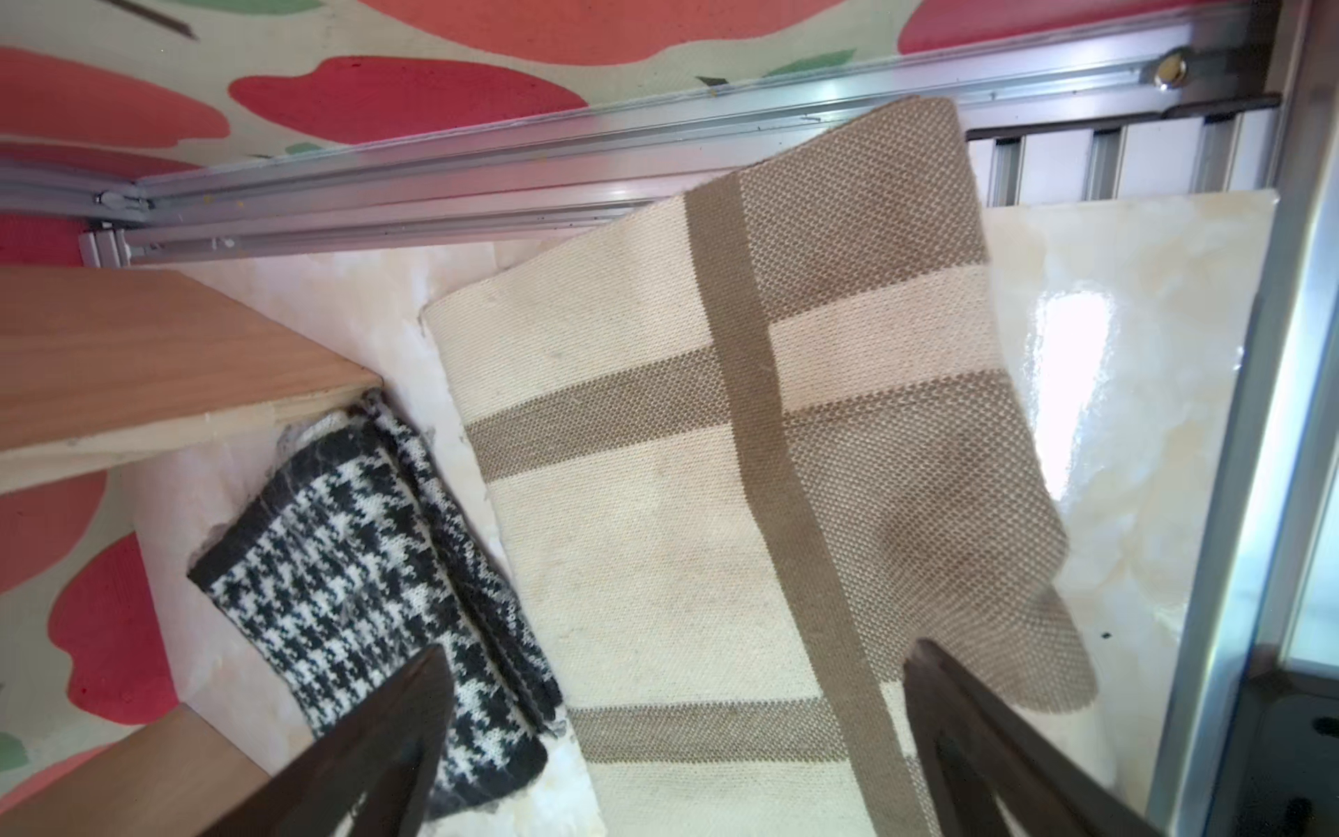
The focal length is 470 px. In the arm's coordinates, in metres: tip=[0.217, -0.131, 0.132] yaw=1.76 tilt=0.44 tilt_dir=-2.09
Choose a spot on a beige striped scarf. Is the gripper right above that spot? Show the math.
Beige striped scarf: at (651, 543)
Where the gripper would land: (755, 501)
Offset right in the picture ≈ -0.046 m
Offset up in the picture ≈ -0.026 m
Picture right, in the arm's axes = (cos(yaw), sin(yaw)) = (cos(1.76), sin(1.76)) = (-0.188, 0.982)
Picture up, in the arm's axes = (-sin(yaw), cos(yaw)) = (-0.982, -0.188)
Move = offset right · picture right + offset up · picture up = -0.046 · (-0.188, 0.982) + (-0.026) · (-0.982, -0.188) = (0.034, -0.040) m
New position = tip + move = (0.217, -0.131) + (0.034, -0.040) = (0.251, -0.171) m
Distance to move = √(0.034² + (-0.040)²) = 0.052 m
Lined up (within 0.02 m)? 0.052 ≥ 0.02, so no
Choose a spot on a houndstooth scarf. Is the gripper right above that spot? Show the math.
Houndstooth scarf: at (348, 564)
Where the gripper would land: (755, 501)
Offset right in the picture ≈ -0.218 m
Offset up in the picture ≈ -0.057 m
Picture right, in the arm's axes = (cos(yaw), sin(yaw)) = (cos(1.76), sin(1.76)) = (-0.188, 0.982)
Picture up, in the arm's axes = (-sin(yaw), cos(yaw)) = (-0.982, -0.188)
Move = offset right · picture right + offset up · picture up = -0.218 · (-0.188, 0.982) + (-0.057) · (-0.982, -0.188) = (0.097, -0.203) m
New position = tip + move = (0.217, -0.131) + (0.097, -0.203) = (0.314, -0.334) m
Distance to move = √(0.097² + (-0.203)²) = 0.225 m
Lined up (within 0.02 m)? 0.225 ≥ 0.02, so no
